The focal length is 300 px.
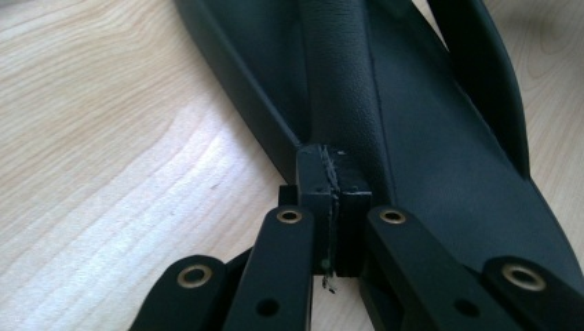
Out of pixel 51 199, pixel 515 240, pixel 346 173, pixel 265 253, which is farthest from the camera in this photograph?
pixel 515 240

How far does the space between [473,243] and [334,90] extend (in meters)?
0.10

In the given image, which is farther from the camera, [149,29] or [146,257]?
[149,29]

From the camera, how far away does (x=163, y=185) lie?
0.404ft

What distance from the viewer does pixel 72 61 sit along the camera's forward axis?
130 mm

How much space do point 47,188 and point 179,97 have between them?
0.205 feet

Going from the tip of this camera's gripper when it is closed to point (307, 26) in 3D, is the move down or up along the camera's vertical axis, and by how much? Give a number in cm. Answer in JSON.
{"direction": "up", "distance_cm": 4.5}

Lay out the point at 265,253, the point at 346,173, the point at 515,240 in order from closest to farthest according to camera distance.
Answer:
the point at 265,253 → the point at 346,173 → the point at 515,240

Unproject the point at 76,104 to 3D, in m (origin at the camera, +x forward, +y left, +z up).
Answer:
(0.125, 0.091, 0.026)

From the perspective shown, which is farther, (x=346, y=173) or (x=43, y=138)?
(x=43, y=138)

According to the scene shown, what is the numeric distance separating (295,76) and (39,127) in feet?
0.35

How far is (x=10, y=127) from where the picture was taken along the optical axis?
0.12 metres

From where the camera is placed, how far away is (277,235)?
0.07 meters

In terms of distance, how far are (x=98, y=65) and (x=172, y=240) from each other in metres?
0.09

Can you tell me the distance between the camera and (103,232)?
11.3 cm

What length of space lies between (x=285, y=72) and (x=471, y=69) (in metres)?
0.11

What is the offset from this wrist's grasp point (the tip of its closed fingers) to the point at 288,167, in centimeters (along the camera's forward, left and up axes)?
(0.2, 1.1, 0.1)

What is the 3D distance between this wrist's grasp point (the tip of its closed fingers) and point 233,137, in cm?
4.7

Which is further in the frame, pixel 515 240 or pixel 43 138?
pixel 515 240

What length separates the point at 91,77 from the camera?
0.426 ft

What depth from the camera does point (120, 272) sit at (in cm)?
11.0

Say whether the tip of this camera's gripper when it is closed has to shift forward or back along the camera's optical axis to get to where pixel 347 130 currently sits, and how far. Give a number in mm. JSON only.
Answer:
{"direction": "back", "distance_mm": 18}

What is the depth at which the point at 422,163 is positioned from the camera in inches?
5.80

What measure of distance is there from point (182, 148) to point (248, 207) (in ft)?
0.13

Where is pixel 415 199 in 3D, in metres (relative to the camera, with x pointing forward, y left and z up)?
(0.136, -0.056, -0.015)

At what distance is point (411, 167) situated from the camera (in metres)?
0.14

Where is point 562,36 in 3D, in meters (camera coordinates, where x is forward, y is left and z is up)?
(0.218, -0.198, 0.095)
